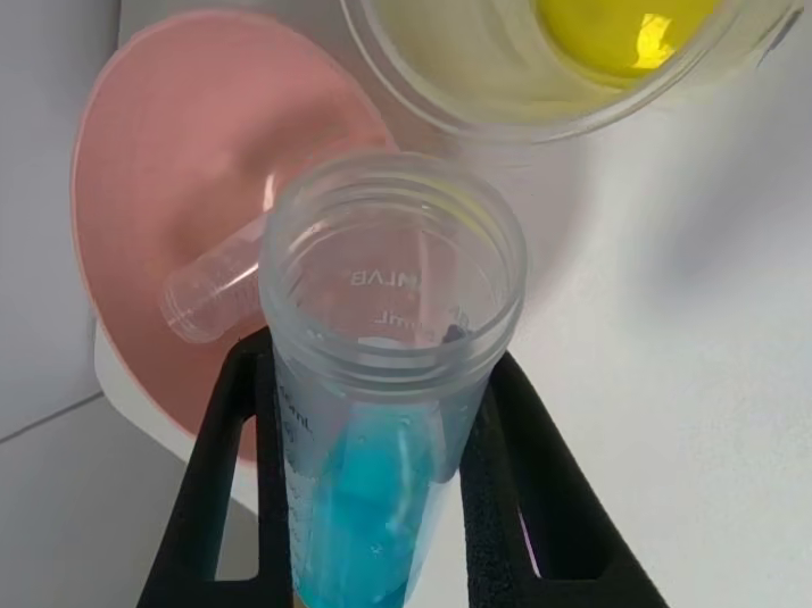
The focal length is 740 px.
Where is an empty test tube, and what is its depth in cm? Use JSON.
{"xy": [215, 292], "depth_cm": 29.1}
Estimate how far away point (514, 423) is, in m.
0.10
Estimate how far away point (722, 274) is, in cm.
22.9
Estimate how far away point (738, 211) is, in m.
0.22
